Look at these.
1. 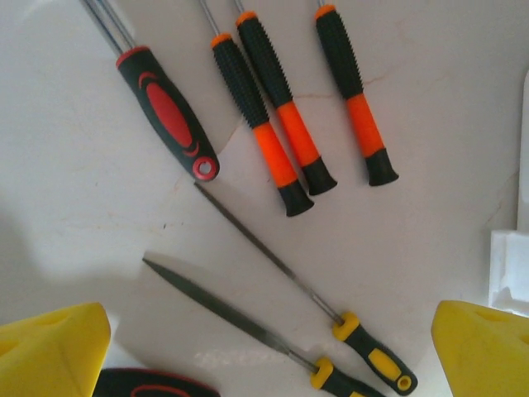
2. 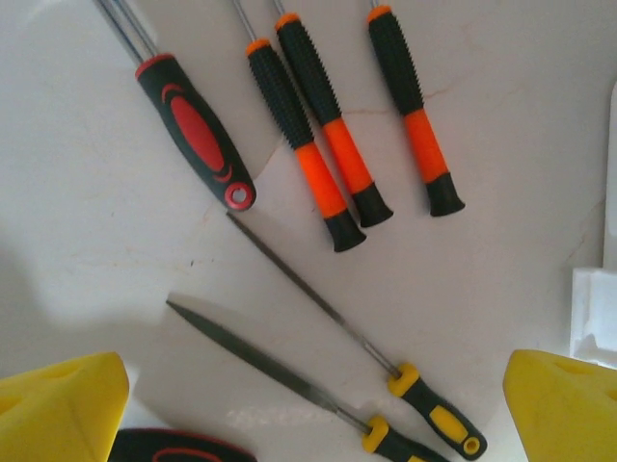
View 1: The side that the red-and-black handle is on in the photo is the left.
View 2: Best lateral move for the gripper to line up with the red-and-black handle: left.
